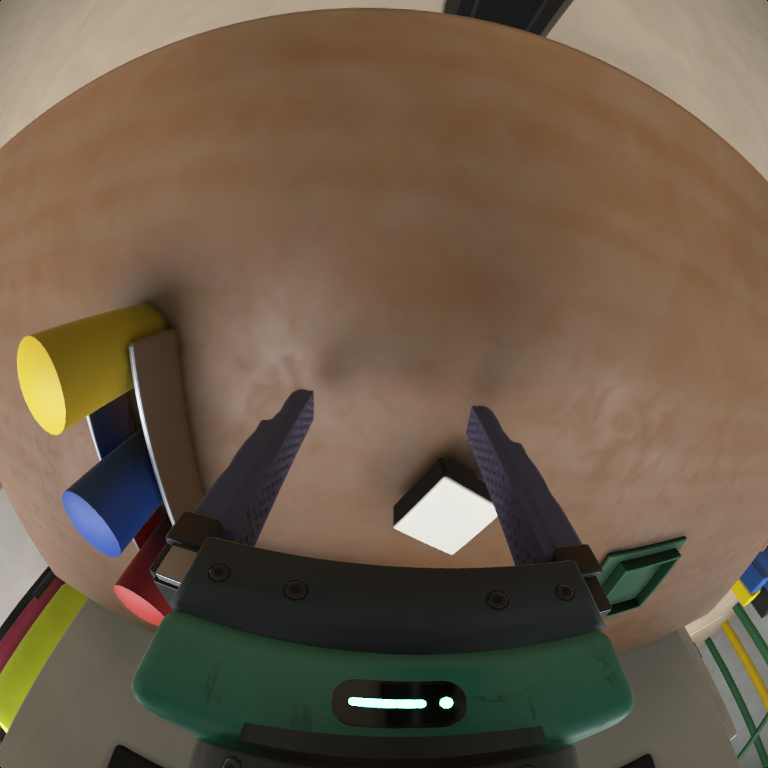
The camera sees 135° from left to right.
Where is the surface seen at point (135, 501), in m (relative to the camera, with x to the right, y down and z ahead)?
(-0.151, 0.072, 0.150)

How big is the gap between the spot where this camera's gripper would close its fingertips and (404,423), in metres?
0.03

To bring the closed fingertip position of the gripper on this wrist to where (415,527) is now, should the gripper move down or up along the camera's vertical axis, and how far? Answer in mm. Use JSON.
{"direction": "down", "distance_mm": 73}

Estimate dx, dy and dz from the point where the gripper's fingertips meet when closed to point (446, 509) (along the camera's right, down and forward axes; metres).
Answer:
(0.033, 0.059, 0.012)

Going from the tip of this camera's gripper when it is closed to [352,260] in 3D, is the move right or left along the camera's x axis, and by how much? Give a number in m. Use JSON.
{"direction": "left", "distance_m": 0.021}

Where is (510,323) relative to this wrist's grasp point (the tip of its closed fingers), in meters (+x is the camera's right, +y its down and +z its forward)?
(0.068, -0.049, 0.007)

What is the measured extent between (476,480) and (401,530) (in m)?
0.06

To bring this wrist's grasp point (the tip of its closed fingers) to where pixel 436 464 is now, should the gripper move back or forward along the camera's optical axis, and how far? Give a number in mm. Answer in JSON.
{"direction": "forward", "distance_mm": 21}

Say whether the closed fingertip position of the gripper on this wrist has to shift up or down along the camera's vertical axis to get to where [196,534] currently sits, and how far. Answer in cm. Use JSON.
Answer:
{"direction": "down", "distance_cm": 2.1}

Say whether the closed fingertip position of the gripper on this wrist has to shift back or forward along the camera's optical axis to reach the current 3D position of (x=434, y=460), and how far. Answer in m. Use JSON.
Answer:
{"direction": "forward", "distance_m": 0.039}

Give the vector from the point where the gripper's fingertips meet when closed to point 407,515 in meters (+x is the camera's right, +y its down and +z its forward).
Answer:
(0.010, 0.063, 0.015)

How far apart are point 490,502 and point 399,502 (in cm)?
5.8

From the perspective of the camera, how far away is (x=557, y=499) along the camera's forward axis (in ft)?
0.71

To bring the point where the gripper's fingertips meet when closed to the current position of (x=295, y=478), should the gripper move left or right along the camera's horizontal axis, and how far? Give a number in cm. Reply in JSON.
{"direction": "left", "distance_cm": 6.6}

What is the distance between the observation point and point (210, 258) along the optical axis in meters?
0.17

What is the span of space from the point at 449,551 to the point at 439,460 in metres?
0.07

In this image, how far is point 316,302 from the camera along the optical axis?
174mm

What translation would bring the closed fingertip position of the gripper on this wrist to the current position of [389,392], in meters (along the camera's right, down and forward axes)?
(-0.001, -0.010, 0.024)

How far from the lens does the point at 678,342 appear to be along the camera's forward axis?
0.17 m

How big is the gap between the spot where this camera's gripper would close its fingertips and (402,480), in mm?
68
